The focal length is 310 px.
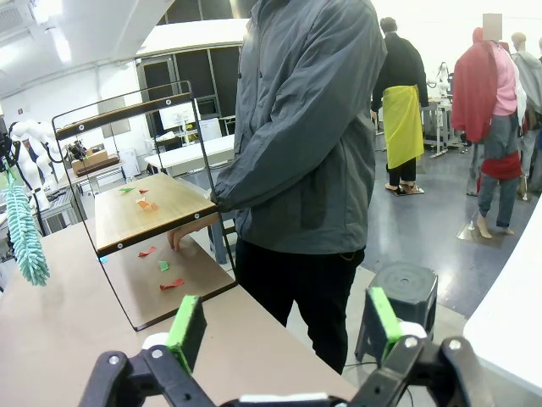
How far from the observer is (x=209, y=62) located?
6009 mm

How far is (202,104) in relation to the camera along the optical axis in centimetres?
635.9

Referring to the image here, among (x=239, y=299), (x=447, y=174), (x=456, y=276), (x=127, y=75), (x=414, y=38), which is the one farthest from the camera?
(x=127, y=75)

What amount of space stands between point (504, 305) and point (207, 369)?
0.454 m

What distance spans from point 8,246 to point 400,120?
3.597m

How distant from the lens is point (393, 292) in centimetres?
107.8

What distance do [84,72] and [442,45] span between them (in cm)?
674.9

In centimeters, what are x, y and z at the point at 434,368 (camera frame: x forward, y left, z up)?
(8.3, -5.5, -5.3)

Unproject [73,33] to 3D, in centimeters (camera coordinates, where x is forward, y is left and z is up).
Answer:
(302.7, 271.4, 241.8)

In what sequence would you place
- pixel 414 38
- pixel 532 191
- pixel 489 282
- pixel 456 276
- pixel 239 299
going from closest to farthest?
pixel 239 299 → pixel 489 282 → pixel 456 276 → pixel 532 191 → pixel 414 38

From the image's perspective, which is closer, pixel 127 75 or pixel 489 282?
pixel 489 282

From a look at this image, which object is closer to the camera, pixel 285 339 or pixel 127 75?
pixel 285 339

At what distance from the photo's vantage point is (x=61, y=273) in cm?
68.2

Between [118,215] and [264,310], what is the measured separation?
0.320m

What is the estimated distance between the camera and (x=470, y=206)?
2.384 m

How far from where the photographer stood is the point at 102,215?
545mm

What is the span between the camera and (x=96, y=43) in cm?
386.0

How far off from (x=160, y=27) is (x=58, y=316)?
20.346 feet

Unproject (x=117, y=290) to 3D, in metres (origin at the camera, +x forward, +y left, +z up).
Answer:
(0.583, 0.331, -0.172)

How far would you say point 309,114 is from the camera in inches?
17.62

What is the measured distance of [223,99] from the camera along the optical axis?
6.496m

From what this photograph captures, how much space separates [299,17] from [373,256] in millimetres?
1818

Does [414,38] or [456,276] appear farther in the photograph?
[414,38]
